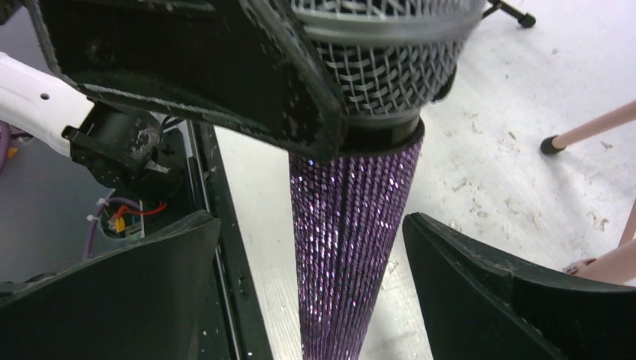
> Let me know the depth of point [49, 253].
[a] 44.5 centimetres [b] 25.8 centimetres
[a] 44.5 centimetres
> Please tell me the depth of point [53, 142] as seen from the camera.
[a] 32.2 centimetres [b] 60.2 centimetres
[a] 32.2 centimetres
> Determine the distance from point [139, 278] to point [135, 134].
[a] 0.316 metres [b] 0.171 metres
[a] 0.316 metres
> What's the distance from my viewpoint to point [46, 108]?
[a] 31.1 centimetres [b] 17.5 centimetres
[a] 31.1 centimetres
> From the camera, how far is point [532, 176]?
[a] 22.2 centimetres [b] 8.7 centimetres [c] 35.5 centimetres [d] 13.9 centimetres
[c] 35.5 centimetres
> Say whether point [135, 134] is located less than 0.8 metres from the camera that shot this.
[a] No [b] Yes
[b] Yes
